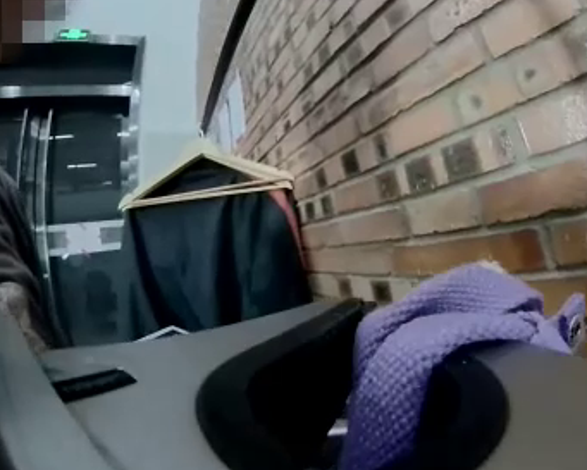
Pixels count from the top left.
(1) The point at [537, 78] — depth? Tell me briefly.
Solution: Maybe 156 mm.
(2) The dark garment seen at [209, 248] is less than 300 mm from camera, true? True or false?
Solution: false
